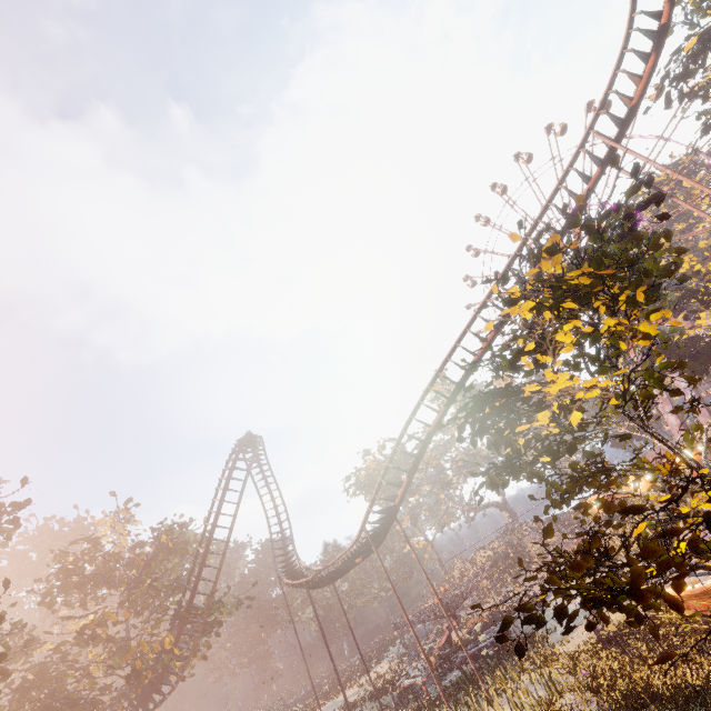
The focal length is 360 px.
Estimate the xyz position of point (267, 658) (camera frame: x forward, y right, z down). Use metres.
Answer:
(73.38, -18.23, 62.48)

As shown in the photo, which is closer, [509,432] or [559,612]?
[559,612]

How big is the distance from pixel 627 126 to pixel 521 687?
84.3 feet

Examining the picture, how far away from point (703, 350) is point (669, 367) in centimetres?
3369

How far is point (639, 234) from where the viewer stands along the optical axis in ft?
14.9

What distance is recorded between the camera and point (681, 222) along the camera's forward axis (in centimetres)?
6638

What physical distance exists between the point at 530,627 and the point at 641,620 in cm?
2824

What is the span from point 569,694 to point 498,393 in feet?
46.0

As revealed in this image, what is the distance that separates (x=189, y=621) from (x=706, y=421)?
193 ft

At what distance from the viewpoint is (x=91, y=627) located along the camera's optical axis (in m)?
22.3

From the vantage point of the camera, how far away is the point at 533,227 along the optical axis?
17.6 m

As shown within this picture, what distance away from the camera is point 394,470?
58.2 meters

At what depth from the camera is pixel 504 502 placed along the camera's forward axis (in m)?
62.9

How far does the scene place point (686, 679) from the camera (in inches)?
420

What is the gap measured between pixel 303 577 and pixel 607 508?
32532mm

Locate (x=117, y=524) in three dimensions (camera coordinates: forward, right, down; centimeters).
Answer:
(3102, -2079, 1478)

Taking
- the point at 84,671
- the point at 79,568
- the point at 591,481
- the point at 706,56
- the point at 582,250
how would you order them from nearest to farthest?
the point at 591,481, the point at 582,250, the point at 84,671, the point at 79,568, the point at 706,56

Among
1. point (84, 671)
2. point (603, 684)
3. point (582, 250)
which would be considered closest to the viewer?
point (582, 250)

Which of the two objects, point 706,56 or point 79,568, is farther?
point 706,56

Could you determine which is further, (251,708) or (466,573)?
(251,708)

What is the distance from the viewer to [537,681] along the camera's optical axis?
16.9 meters

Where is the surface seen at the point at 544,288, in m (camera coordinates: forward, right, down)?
(4.71, 2.51, -0.89)

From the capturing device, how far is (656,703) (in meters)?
9.48
